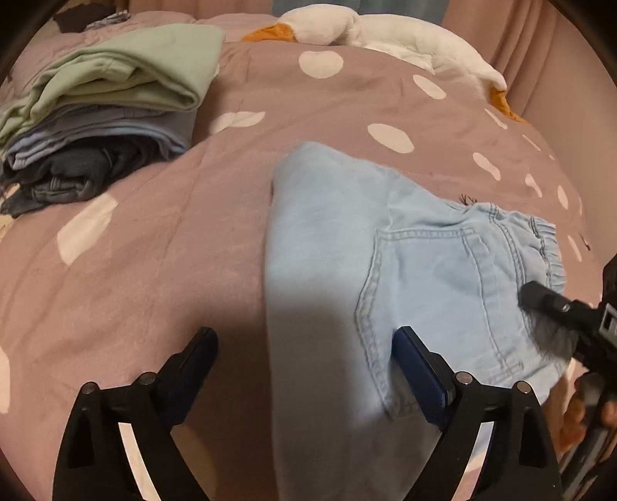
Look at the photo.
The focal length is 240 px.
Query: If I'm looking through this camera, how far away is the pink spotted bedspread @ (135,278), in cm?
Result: approximately 11.9 cm
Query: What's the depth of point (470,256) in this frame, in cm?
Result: approximately 12.4 cm
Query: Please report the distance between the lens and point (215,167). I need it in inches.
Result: approximately 6.9 in
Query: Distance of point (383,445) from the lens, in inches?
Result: approximately 3.0 in
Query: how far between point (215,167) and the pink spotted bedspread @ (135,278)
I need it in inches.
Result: approximately 4.3 in
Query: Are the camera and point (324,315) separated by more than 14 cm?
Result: no
